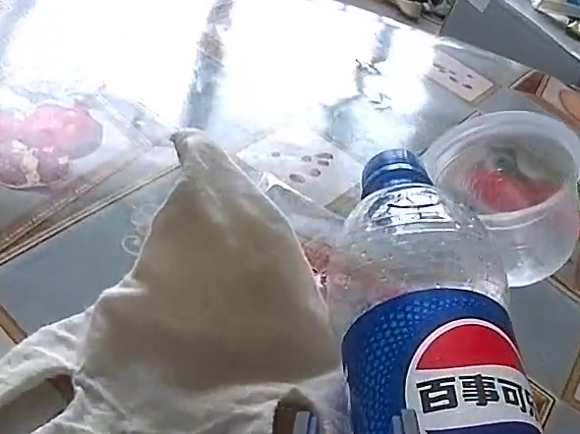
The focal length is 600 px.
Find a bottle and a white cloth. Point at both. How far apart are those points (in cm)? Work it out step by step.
Bottle: pixel (416, 281), depth: about 19.8 cm
White cloth: pixel (182, 364), depth: about 20.6 cm
Difference across the image: about 8.6 cm
Depth difference = 20.6 - 19.8 = 0.8 cm
Straight-line distance = sqrt(difference across the image^2 + depth difference^2) = sqrt(8.6^2 + 0.8^2) = 8.6 cm
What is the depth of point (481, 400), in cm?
16.4
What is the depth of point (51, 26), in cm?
34.1
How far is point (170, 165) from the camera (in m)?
0.29
